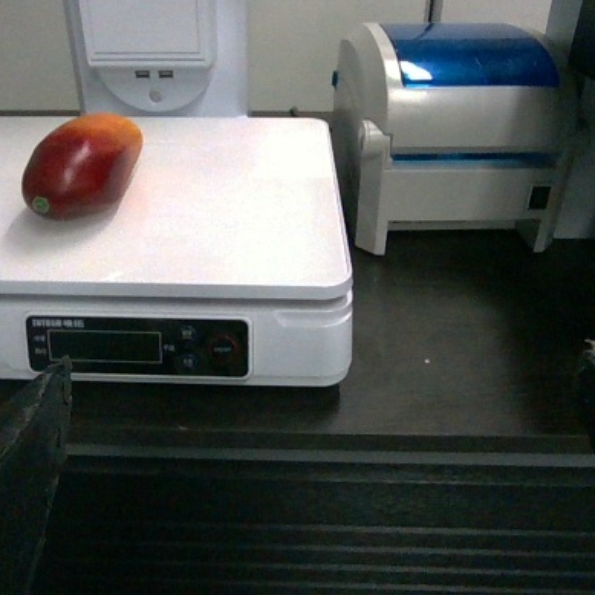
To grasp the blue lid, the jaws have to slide right.
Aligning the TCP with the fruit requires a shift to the left.
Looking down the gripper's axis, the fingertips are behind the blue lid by 38.9 centimeters.
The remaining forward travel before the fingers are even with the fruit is 28.1 centimeters.
